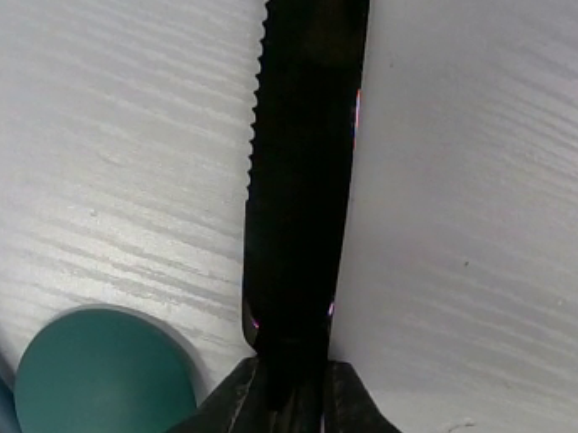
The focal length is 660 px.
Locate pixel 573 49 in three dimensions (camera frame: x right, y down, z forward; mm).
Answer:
(50, -29, 118)

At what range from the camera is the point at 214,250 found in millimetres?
137

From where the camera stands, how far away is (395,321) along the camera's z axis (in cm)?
13.9

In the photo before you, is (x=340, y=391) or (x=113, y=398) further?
(x=113, y=398)

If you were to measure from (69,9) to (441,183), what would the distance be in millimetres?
75

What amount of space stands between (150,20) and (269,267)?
0.05m

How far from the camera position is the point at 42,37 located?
0.412 ft

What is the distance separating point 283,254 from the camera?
13.3cm

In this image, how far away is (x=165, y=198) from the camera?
13.4cm

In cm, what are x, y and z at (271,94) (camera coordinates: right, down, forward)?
(-0.3, -2.2, 12.4)

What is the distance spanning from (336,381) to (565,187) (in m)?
0.06

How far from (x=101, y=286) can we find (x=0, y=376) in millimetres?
36

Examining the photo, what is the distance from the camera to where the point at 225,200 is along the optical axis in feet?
0.44

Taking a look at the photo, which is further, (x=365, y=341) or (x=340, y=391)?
(x=365, y=341)

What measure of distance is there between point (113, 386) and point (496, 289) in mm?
85

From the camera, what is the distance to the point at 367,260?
135 mm

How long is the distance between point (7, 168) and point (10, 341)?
1.60 inches

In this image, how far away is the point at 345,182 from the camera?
0.420 feet

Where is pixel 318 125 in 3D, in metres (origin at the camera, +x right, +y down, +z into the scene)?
(0.006, -0.017, 0.124)

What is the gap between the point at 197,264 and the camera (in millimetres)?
138

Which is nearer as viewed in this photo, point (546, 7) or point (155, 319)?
point (546, 7)
